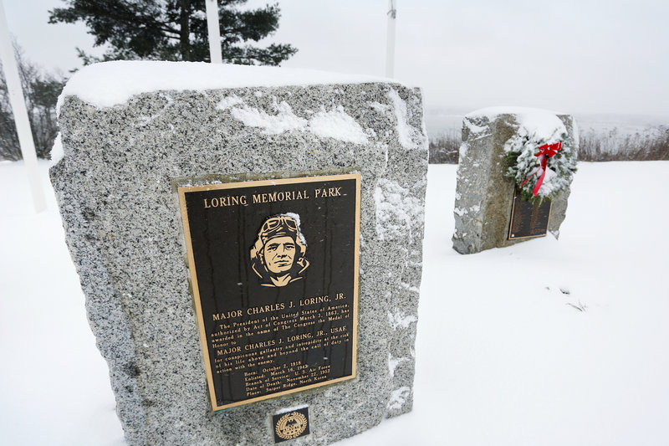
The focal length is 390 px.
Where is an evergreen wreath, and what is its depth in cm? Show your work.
Pixel: (532, 164)
Endpoints: (504, 152), (573, 173)
Span in the image = √((573 - 504)² + (173 - 152)²) = 72 px
Real span ≈ 51.7 cm
Distance = focal length · real span / span in the image = 390 · 51.7 / 72 = 280.0 cm
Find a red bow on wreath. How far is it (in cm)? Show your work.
Pixel: (543, 161)
Endpoints: (534, 196), (556, 142)
Span in the image = √((556 - 534)² + (196 - 142)²) = 58 px
Real span ≈ 41.4 cm
Distance = focal length · real span / span in the image = 390 · 41.4 / 58 = 278.4 cm
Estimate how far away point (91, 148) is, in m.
1.019
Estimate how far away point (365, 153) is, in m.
1.239
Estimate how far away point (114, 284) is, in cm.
112.1
